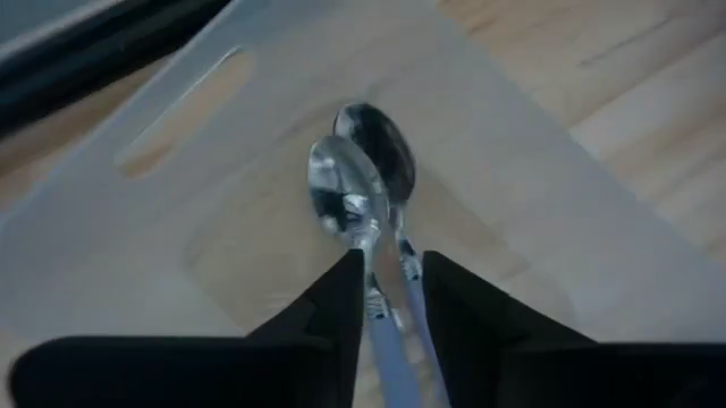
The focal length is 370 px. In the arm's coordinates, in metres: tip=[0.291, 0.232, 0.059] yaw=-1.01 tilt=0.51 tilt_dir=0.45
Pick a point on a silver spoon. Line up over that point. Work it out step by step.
Silver spoon: at (345, 198)
Going straight down, the gripper lands at: (383, 270)
Gap right in the picture ≈ -0.016 m
Gap up in the picture ≈ 0.027 m
Picture right, in the arm's axes = (cos(yaw), sin(yaw)) = (cos(-1.01), sin(-1.01)) = (0.532, -0.847)
Picture up, in the arm's axes = (-sin(yaw), cos(yaw)) = (0.847, 0.532)
Move = gap right · picture right + gap up · picture up = -0.016 · (0.532, -0.847) + 0.027 · (0.847, 0.532) = (0.014, 0.028) m
Goal = tip + move = (0.291, 0.232) + (0.014, 0.028) = (0.305, 0.260) m
Length of the move = √(0.014² + 0.028²) = 0.031 m
Lined up before the move (within 0.02 m)? 0.031 ≥ 0.02, so no
